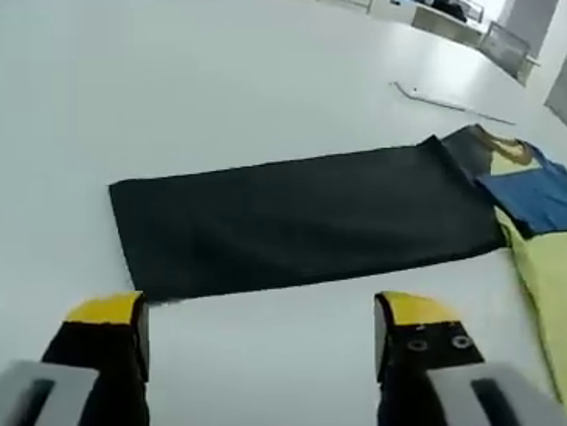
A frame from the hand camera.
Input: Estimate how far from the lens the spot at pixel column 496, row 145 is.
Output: Depth: 38.1 cm.
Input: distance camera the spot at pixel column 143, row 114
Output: Approximately 25.4 cm.
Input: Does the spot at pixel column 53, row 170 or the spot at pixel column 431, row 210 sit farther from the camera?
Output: It would be the spot at pixel column 431, row 210.
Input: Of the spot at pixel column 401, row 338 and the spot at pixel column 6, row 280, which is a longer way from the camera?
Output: That's the spot at pixel column 6, row 280.
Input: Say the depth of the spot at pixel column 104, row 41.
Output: Depth: 34.1 cm.
